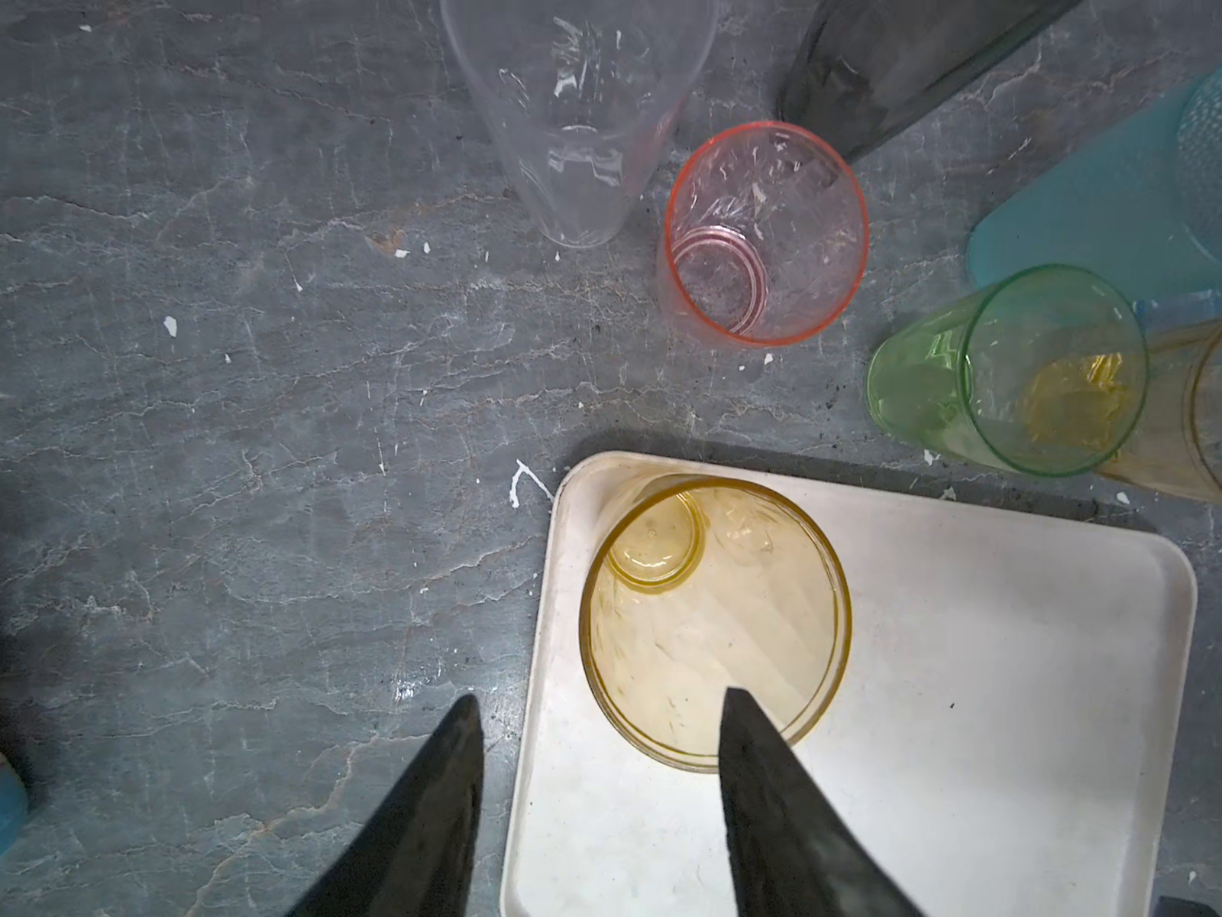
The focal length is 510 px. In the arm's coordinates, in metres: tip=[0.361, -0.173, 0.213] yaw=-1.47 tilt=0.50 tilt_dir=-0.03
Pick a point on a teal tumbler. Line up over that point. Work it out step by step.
Teal tumbler: at (1196, 199)
Spot straight below the gripper: (588, 625)
Offset right in the image ≈ 0.226 m
Offset up in the image ≈ 0.135 m
Image right, in the arm's axes = (cos(yaw), sin(yaw)) = (cos(-1.47), sin(-1.47)) = (0.101, -0.995)
Image up, in the arm's axes = (-sin(yaw), cos(yaw)) = (0.995, 0.101)
Move = offset right × image right + offset up × image up = 0.226 × (0.101, -0.995) + 0.135 × (0.995, 0.101) = (0.157, -0.211) m
New position = tip + move = (0.361, -0.173) + (0.157, -0.211) = (0.518, -0.384) m
Length of the move = √(0.157² + (-0.211)²) = 0.263 m
Lined up to begin with (within 0.02 m)? 0.263 ≥ 0.02, so no
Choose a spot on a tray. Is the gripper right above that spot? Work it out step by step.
Tray: at (987, 753)
Spot straight below the gripper: (588, 625)
Offset right in the image ≈ 0.245 m
Offset up in the image ≈ -0.120 m
Image right, in the arm's axes = (cos(yaw), sin(yaw)) = (cos(-1.47), sin(-1.47)) = (0.101, -0.995)
Image up, in the arm's axes = (-sin(yaw), cos(yaw)) = (0.995, 0.101)
Move = offset right × image right + offset up × image up = 0.245 × (0.101, -0.995) + (-0.120) × (0.995, 0.101) = (-0.095, -0.256) m
New position = tip + move = (0.361, -0.173) + (-0.095, -0.256) = (0.266, -0.429) m
Length of the move = √((-0.095)² + (-0.256)²) = 0.273 m
Lined up (within 0.02 m)? 0.273 ≥ 0.02, so no
